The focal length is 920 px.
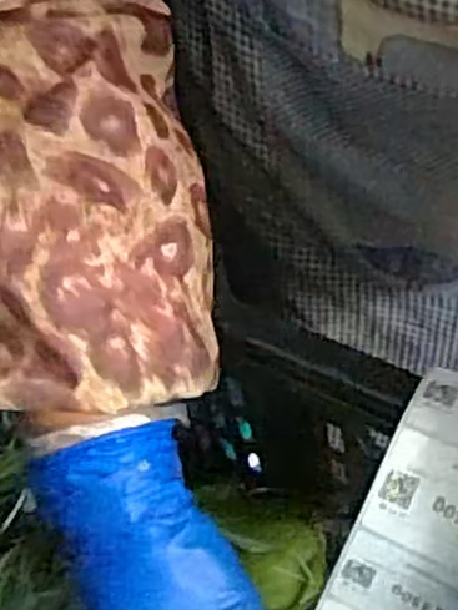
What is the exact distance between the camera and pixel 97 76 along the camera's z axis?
12.32 inches

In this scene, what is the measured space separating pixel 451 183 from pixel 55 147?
0.193 meters

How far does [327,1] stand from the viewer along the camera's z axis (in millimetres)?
364

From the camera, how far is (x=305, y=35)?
0.389 m

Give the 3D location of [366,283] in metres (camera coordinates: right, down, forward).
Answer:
(0.079, -0.012, 0.524)

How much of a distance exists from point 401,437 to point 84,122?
15.3 cm

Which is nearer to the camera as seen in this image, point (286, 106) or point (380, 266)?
point (286, 106)

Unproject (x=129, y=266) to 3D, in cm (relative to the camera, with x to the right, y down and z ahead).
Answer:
(-3.3, -1.3, 31.1)

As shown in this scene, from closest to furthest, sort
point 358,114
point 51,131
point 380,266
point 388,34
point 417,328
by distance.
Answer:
point 51,131, point 388,34, point 358,114, point 380,266, point 417,328

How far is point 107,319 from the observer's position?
30.7 centimetres

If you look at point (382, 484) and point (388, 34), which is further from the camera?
point (388, 34)

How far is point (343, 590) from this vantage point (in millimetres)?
345

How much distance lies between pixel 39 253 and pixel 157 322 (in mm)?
45

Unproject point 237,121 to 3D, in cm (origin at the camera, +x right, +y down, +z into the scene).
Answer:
(0.5, -9.4, 47.4)

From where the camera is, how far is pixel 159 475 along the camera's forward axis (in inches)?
12.68

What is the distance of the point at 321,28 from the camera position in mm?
378

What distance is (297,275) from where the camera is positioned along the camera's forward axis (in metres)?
0.548

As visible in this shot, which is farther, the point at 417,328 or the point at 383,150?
the point at 417,328

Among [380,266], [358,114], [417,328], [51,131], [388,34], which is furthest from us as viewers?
[417,328]

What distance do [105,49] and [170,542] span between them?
16.9 cm

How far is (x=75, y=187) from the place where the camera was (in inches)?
12.11

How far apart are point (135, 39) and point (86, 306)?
9.9cm

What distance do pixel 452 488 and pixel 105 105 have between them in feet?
0.580
